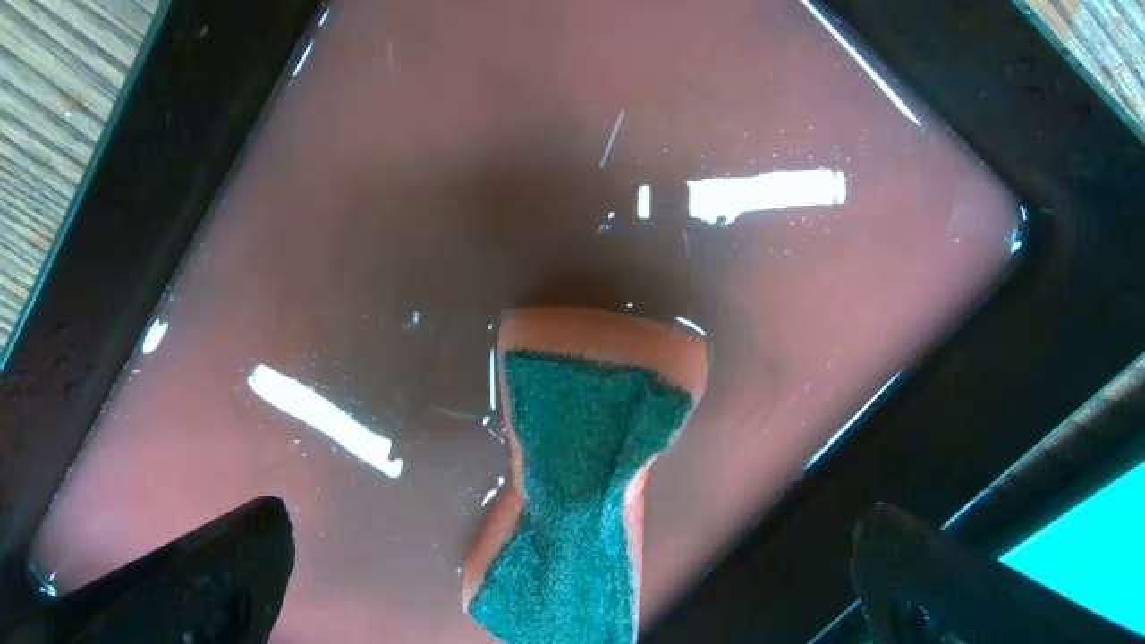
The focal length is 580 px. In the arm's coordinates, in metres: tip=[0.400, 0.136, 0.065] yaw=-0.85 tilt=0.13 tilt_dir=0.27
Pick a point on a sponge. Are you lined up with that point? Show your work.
Sponge: at (602, 376)
Going straight down, the gripper lands at: (561, 410)
Error right in the image ≈ 0.009 m
Error up in the image ≈ 0.008 m
Image right, in the arm's axes = (cos(yaw), sin(yaw)) = (cos(-0.85), sin(-0.85)) = (0.660, -0.751)
Image up, in the arm's axes = (-sin(yaw), cos(yaw)) = (0.751, 0.660)
Move = error right · image right + error up · image up = 0.009 · (0.660, -0.751) + 0.008 · (0.751, 0.660) = (0.012, -0.001) m
Goal = tip + move = (0.400, 0.136) + (0.012, -0.001) = (0.412, 0.135) m
Distance to move = √(0.012² + (-0.001)²) = 0.012 m
Lined up (within 0.02 m)? 0.012 < 0.02, so yes
